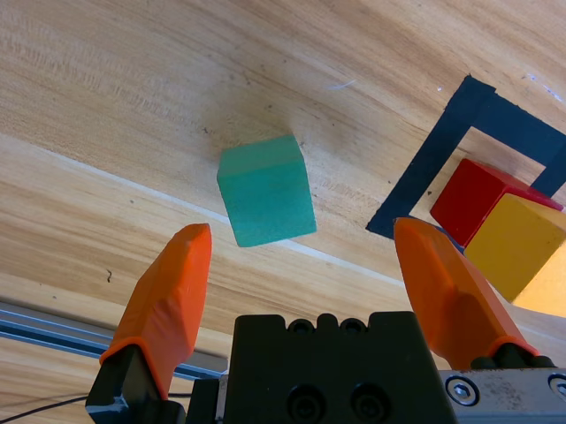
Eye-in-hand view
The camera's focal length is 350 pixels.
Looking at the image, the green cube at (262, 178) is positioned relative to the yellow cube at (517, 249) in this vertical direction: up.
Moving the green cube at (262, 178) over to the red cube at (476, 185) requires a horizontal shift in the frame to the right.
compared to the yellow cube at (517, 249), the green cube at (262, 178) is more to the left in this shot.
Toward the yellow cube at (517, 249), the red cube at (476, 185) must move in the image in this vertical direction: down.
